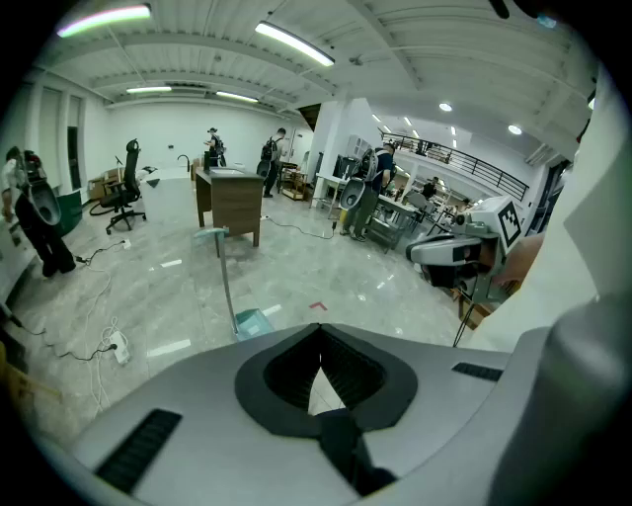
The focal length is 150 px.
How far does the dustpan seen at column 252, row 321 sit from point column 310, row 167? About 3.90m apart.
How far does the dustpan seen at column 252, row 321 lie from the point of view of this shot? The dustpan seen at column 252, row 321 sits about 0.87m away.
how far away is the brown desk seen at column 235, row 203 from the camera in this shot 1.15m.
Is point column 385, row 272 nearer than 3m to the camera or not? Yep.
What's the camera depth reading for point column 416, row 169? Approximately 5.70m.
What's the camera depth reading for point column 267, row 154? 2.90m.
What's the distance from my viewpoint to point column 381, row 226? Roughly 2.51m.
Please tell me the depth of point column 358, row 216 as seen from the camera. The camera is 2.22m from point column 358, row 216.
